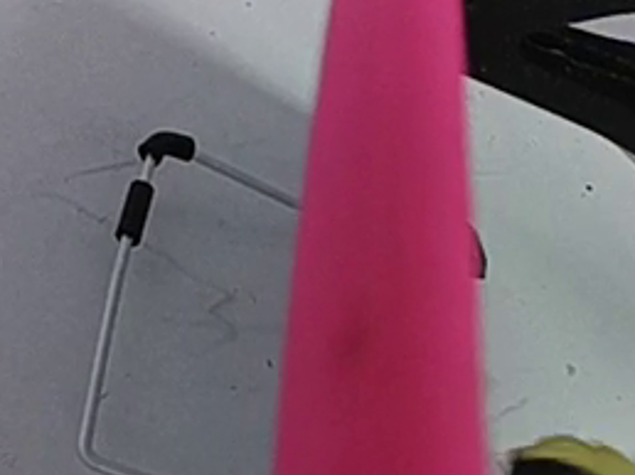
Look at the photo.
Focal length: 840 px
Looking at point column 198, row 308 and point column 276, row 55, the one further back is point column 276, row 55.
The Euclidean distance from point column 198, row 308 to point column 276, row 55 measures 0.189 metres.
Of point column 20, row 52 and point column 143, row 271, the more remote from the camera is point column 20, row 52.
Relative to the camera, point column 599, row 242 sits at a depth of 0.493 metres.
Between point column 57, row 220 and point column 193, row 431, the distance is 0.107 metres.
